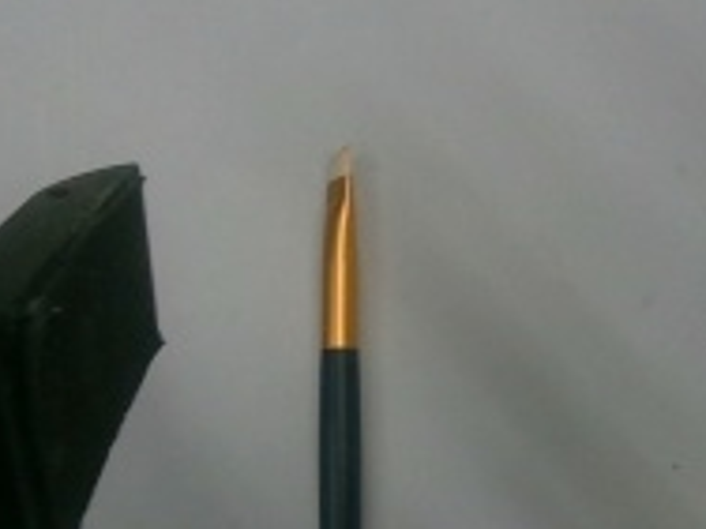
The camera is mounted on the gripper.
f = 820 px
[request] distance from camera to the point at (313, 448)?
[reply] It's 16.1 cm away.
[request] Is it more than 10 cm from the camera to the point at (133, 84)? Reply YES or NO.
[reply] YES
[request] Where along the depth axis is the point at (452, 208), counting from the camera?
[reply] It's roughly 17.1 cm from the lens.
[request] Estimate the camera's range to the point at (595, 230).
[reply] Roughly 16.7 cm.
